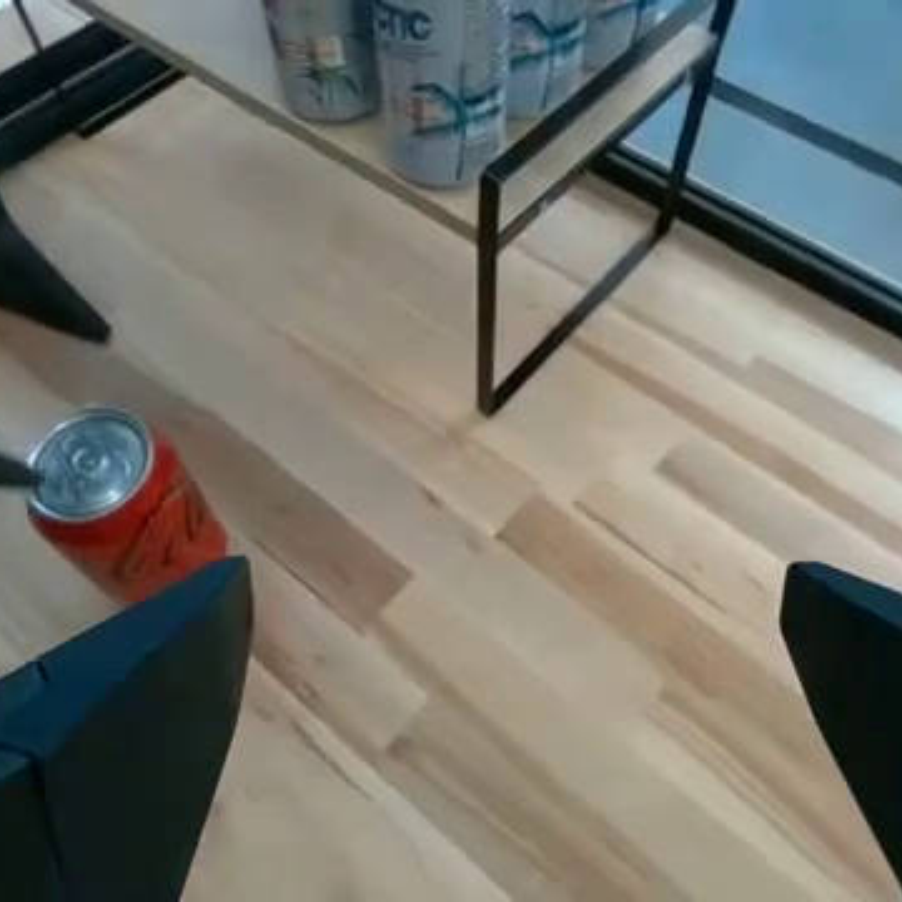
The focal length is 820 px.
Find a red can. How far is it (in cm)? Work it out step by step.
Position in the image: (121, 512)
Edges: (53, 542), (182, 465)
Apparent size = sqrt((182 - 53)^2 + (542 - 465)^2) = 150 px
Physical size ≈ 6.0 cm
Depth = focal length * physical size / apparent size = 820 * 6.0 / 150 = 32.8 cm
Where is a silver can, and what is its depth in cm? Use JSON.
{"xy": [549, 61], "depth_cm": 37.7}
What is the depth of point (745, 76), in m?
2.02
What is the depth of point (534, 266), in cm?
55.3
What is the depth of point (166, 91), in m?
0.66
